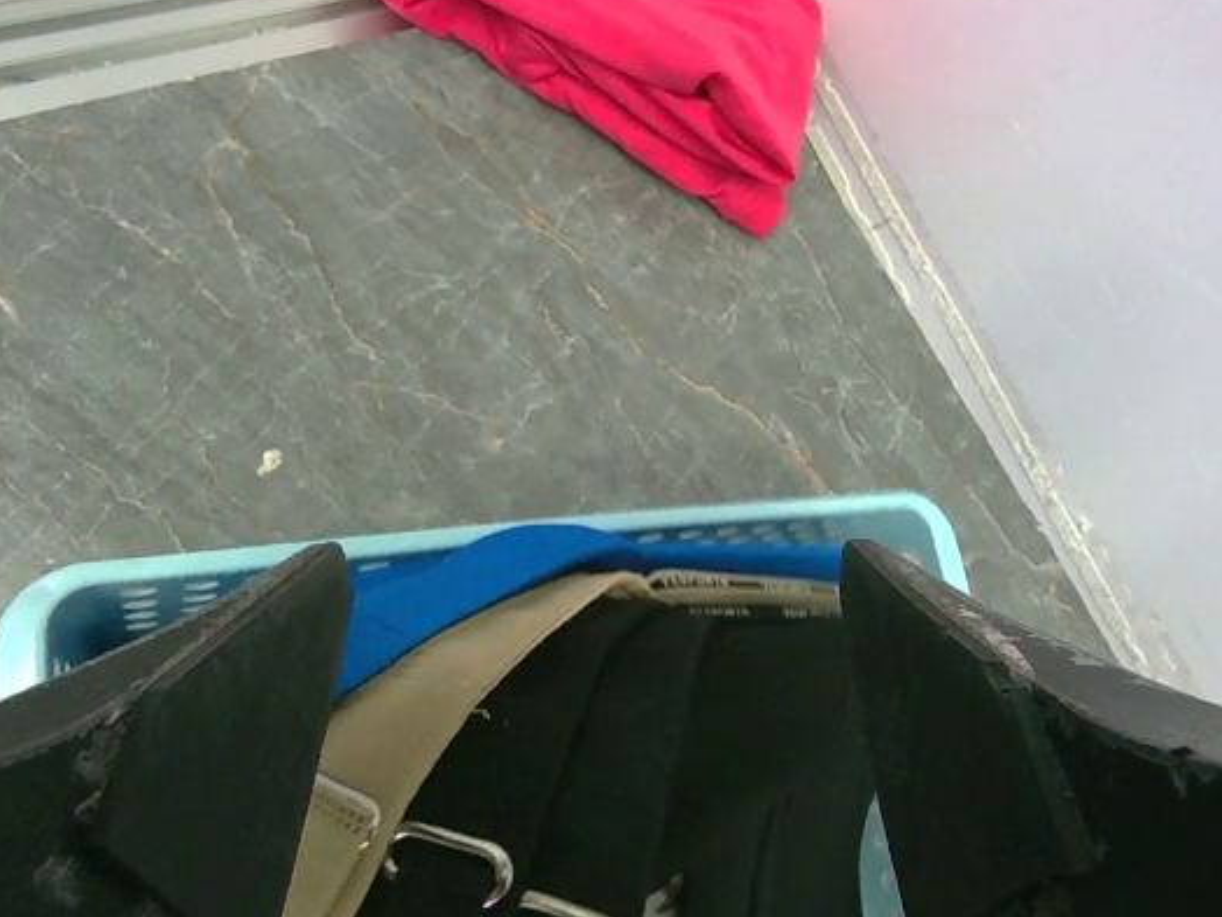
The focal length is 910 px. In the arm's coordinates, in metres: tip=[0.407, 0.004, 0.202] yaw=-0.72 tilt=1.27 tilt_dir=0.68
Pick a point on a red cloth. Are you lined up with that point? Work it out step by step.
Red cloth: pixel (623, 8)
Going straight down, the gripper lands at: (337, 678)
Error right in the image ≈ 0.084 m
Error up in the image ≈ 0.277 m
Image right, in the arm's axes = (cos(yaw), sin(yaw)) = (cos(-0.72), sin(-0.72)) = (0.752, -0.659)
Image up, in the arm's axes = (-sin(yaw), cos(yaw)) = (0.659, 0.752)
Move = error right × image right + error up × image up = 0.084 × (0.752, -0.659) + 0.277 × (0.659, 0.752) = (0.246, 0.153) m
Goal = tip + move = (0.407, 0.004) + (0.246, 0.153) = (0.653, 0.157) m
Length of the move = √(0.246² + 0.153²) = 0.290 m
Lined up (within 0.02 m)? 0.290 ≥ 0.02, so no
